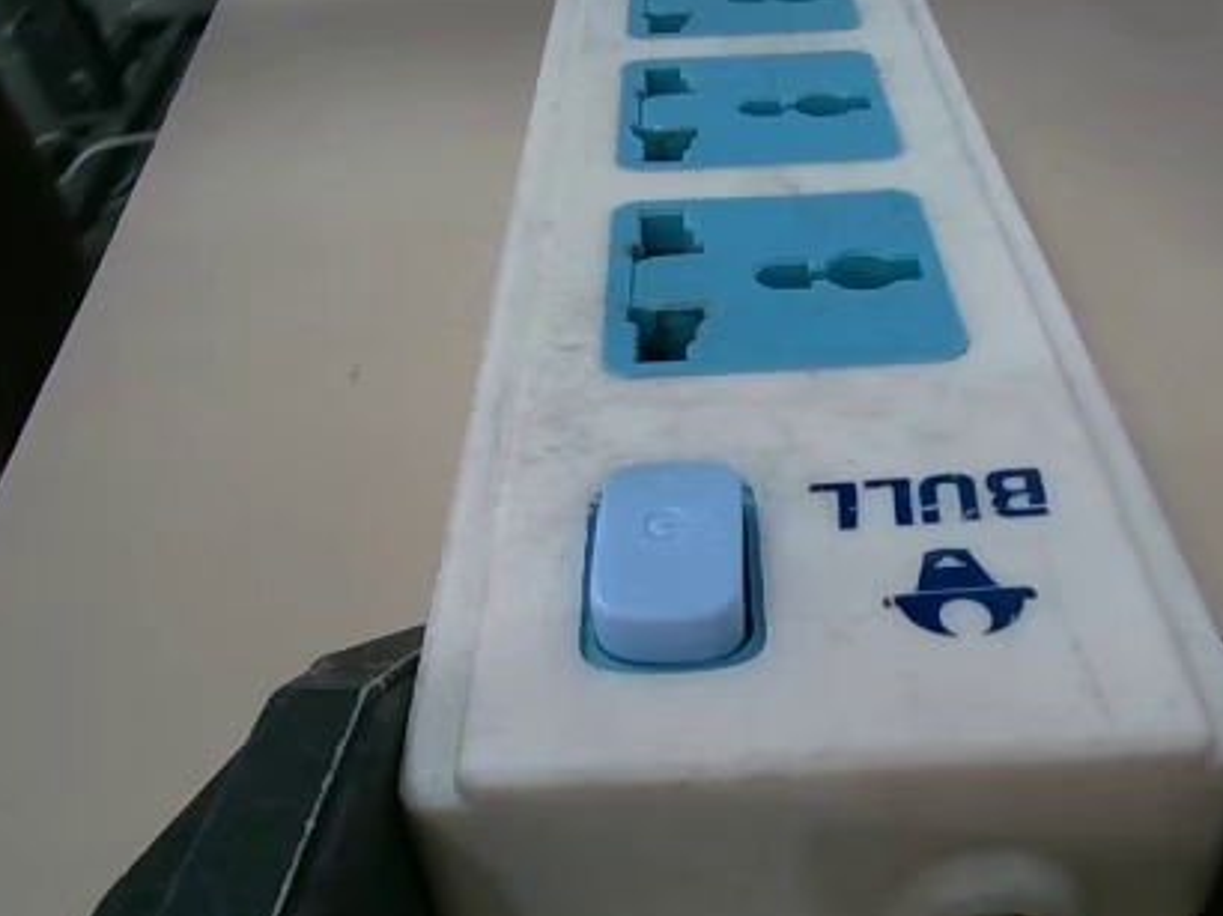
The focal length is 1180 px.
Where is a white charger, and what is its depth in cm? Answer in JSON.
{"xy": [824, 657], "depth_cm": 7.7}
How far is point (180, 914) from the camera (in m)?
0.06
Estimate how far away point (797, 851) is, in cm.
7.5
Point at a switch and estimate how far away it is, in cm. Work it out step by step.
Location: (672, 541)
Opposite edges: (592, 563), (744, 563)
Apparent span = 744 − 592 = 152 px
Actual span ≈ 1.0 cm
Distance = focal length × actual span ÷ apparent span = 1180 × 1.0 ÷ 152 = 7.8 cm
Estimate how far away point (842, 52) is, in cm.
15.7
